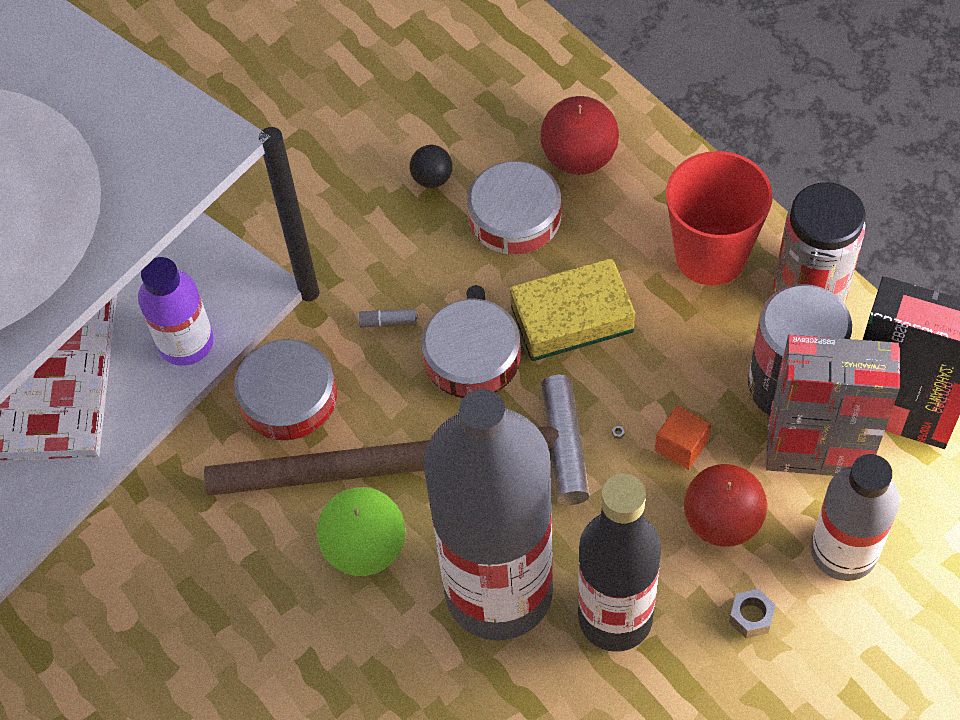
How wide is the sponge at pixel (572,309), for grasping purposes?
It's about 0.07m across.
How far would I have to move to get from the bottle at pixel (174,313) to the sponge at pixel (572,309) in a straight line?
It comes to 0.34m.
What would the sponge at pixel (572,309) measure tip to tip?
0.10m.
